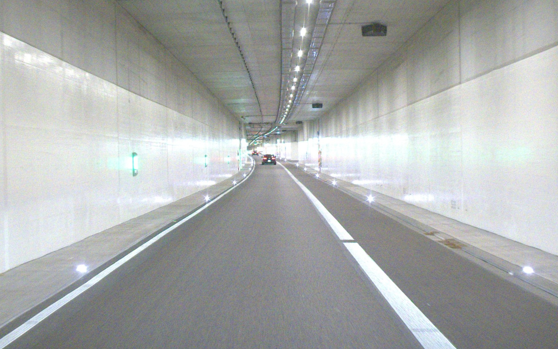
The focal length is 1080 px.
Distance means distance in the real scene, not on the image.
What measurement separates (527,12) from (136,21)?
10753mm

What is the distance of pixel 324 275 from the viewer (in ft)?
46.1

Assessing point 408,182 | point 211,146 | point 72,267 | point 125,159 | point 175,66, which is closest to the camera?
point 72,267

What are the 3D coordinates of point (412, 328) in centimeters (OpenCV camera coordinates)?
(120, 137, 966)

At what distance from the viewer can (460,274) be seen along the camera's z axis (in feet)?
46.8

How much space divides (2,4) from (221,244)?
6868 millimetres

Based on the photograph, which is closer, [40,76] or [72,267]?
[72,267]

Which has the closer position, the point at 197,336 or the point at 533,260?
the point at 197,336

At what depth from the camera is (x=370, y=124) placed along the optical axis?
52.5 m

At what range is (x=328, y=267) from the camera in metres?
14.9

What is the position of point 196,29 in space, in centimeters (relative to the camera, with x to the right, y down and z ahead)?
(-223, -388, 2909)

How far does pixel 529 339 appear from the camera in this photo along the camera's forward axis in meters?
9.22

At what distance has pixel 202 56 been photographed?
37.0m

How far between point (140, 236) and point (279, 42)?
1449 cm

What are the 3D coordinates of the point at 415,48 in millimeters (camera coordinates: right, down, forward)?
(4247, -3898, 33634)

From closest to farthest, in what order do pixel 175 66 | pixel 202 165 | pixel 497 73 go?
pixel 497 73 → pixel 175 66 → pixel 202 165

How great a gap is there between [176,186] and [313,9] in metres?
9.95

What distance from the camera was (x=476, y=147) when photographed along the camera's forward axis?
22825mm

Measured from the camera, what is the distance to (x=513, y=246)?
711 inches

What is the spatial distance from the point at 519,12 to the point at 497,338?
10259mm

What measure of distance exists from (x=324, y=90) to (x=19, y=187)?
1750 inches

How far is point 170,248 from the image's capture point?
1799cm

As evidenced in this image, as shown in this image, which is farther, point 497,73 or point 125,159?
point 125,159
